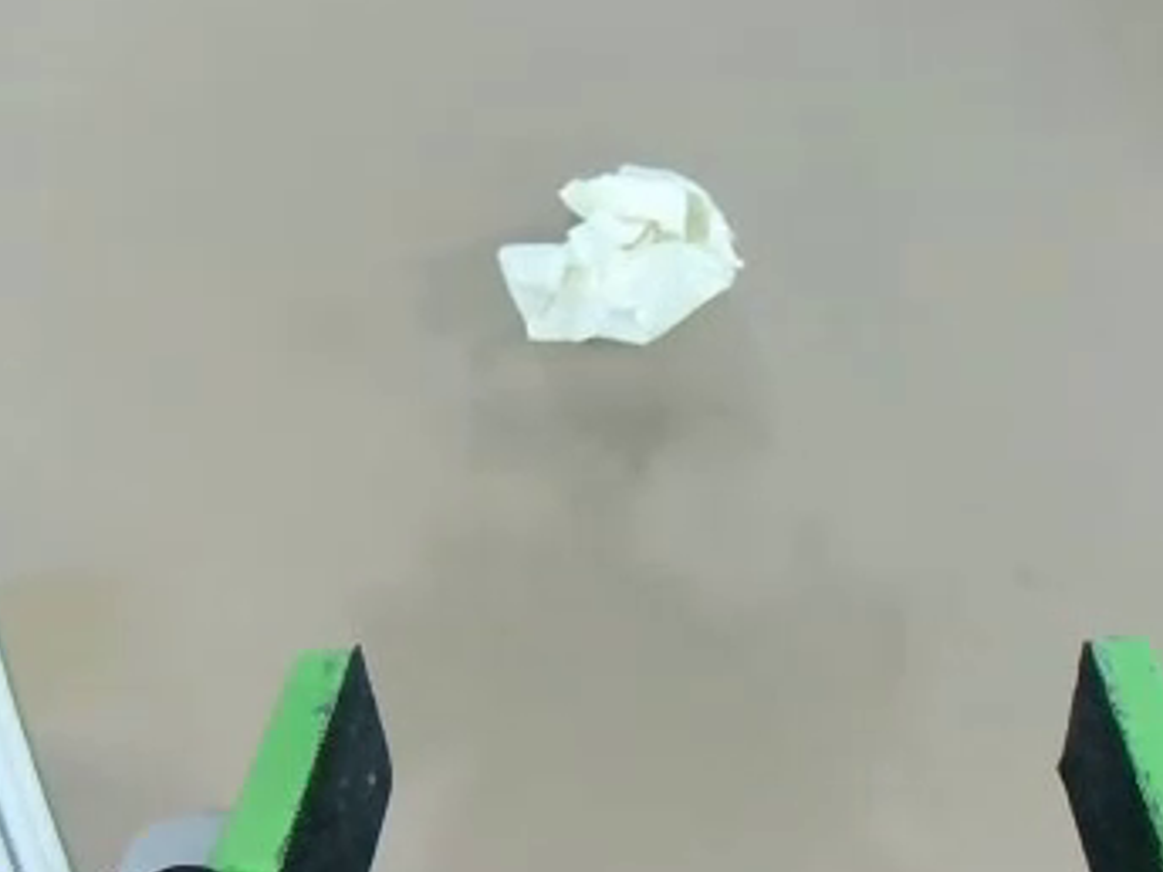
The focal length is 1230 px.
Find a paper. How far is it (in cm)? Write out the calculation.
Location: (650, 255)
Edge pixels: (518, 304), (718, 213)
Size in pixels = √((718 − 518)² + (304 − 213)²) = 220 px
Physical size ≈ 6.4 cm
Distance from the camera = focal length × physical size ÷ size in pixels = 1230 × 6.4 ÷ 220 = 35.8 cm
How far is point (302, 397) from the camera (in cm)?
35.9
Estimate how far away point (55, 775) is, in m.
0.327
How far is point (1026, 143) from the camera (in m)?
0.405
